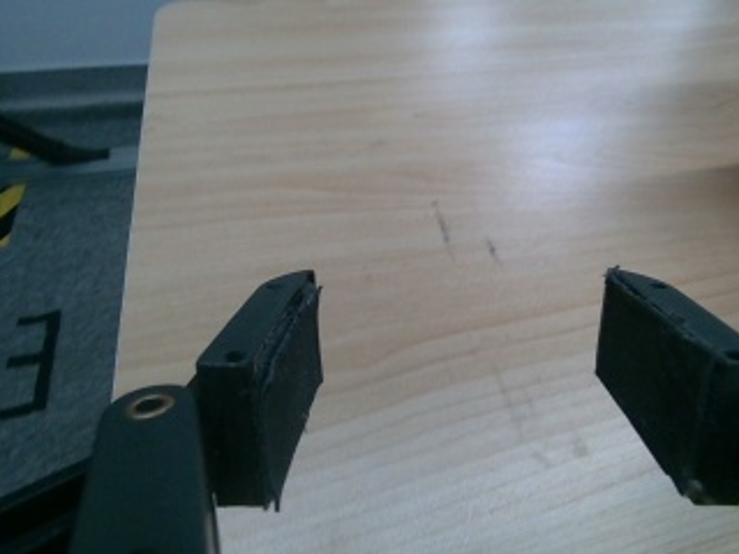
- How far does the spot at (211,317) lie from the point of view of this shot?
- approximately 10.6 inches
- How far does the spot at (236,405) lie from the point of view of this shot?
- approximately 2.9 inches
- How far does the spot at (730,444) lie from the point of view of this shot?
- approximately 2.8 inches
